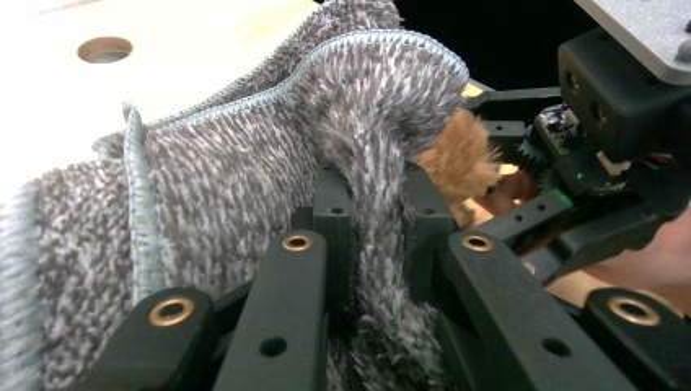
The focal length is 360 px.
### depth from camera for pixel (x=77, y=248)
approximately 8.8 centimeters

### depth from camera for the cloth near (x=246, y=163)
approximately 11.2 centimeters

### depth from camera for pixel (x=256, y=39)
approximately 38.5 centimeters

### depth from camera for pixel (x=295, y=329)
approximately 5.4 centimeters

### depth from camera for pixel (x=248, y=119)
approximately 12.5 centimeters

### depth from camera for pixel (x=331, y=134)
approximately 10.0 centimeters

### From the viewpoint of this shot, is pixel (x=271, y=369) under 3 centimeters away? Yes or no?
no

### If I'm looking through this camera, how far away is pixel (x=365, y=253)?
approximately 8.6 centimeters

